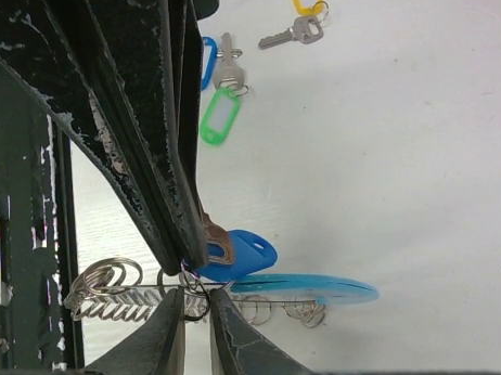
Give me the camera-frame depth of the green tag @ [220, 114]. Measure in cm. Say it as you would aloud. thirty-three centimetres
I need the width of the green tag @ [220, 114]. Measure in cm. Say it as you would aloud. two centimetres
